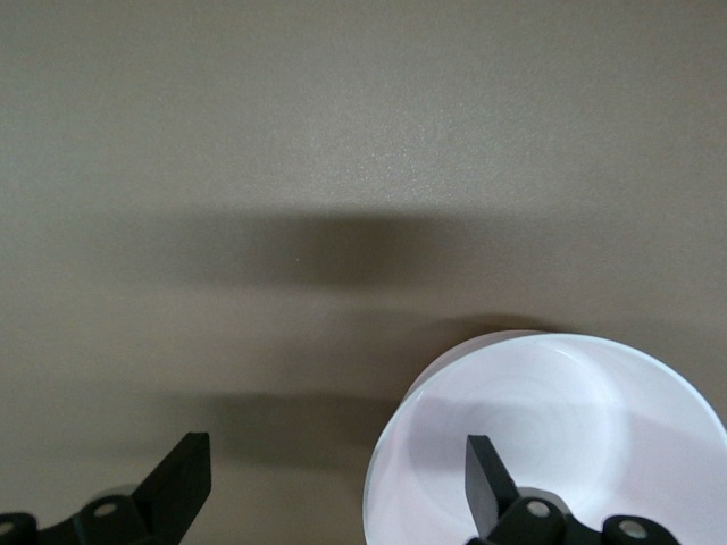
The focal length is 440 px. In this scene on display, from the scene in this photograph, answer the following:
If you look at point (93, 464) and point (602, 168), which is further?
point (93, 464)

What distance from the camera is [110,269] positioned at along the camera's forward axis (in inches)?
7.18

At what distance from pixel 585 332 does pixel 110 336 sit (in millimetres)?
199

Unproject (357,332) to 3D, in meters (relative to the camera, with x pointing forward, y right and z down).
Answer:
(0.182, -0.004, 0.023)

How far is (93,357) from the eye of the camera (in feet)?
0.618

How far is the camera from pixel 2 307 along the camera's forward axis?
0.187m

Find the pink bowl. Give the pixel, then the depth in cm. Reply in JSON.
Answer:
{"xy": [568, 432], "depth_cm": 18.4}

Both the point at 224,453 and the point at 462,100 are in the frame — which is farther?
the point at 224,453

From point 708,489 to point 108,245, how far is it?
0.242 m

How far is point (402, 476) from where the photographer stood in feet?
0.602

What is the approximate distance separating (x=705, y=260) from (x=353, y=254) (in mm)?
139

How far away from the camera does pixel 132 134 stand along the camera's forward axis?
17.3cm

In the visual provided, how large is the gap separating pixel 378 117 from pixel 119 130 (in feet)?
0.337

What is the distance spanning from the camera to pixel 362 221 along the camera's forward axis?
0.175 m

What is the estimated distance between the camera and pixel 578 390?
7.08 inches

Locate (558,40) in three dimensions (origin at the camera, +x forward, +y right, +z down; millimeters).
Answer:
(162, 71, -88)

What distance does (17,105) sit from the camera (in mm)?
173
